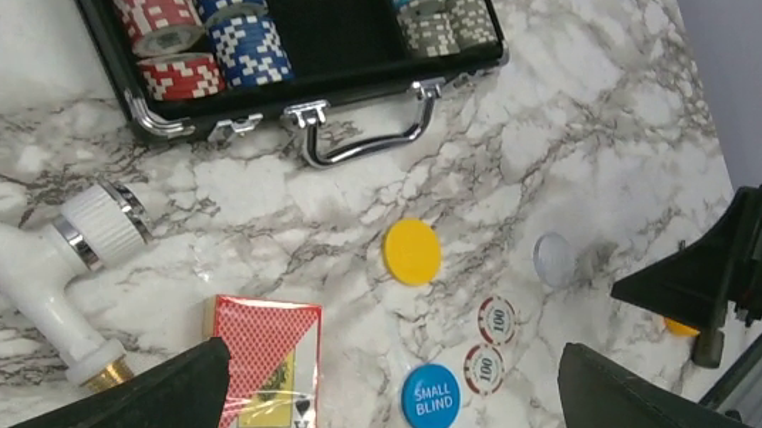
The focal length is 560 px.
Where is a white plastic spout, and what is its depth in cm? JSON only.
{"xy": [101, 226], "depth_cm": 26.4}
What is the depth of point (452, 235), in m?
0.442
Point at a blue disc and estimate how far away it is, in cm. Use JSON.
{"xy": [430, 387], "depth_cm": 40.4}
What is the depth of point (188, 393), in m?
0.125
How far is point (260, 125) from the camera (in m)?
0.357
